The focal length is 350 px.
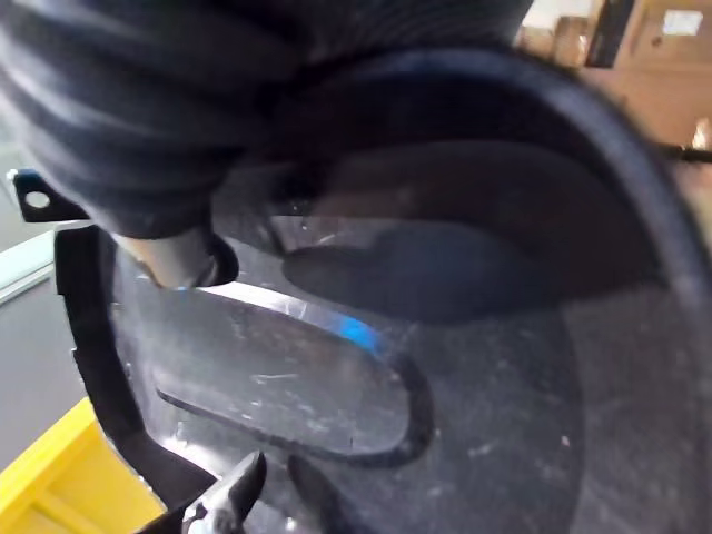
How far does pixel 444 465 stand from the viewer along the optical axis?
0.425ft

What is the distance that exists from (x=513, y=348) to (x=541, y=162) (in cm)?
5.6

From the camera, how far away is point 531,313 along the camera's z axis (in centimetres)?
10.2

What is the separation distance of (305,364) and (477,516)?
84mm

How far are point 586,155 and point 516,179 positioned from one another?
22 millimetres

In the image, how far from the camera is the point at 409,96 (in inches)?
2.77

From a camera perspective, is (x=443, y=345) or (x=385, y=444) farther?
(x=385, y=444)

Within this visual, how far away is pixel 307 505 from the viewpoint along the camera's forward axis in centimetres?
13.9

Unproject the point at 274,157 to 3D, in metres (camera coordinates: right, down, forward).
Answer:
(-0.021, -0.041, 0.114)

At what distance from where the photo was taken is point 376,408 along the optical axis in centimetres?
13.9

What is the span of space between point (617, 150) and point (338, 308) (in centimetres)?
9.1

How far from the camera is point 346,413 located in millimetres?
144

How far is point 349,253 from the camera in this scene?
0.119m

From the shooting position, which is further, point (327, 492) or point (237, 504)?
point (327, 492)

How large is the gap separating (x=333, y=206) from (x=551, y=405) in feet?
0.278

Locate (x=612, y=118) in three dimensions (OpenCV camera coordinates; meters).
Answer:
(0.063, -0.038, 0.081)

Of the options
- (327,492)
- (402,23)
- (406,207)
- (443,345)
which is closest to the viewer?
(402,23)

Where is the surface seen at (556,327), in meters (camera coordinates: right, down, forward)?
(0.051, 0.010, 0.083)

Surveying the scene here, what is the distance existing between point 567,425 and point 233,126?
4.27 inches

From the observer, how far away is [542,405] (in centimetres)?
10.1

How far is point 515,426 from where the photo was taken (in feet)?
0.375

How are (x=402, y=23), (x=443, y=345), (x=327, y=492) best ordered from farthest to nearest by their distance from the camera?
(x=327, y=492), (x=443, y=345), (x=402, y=23)
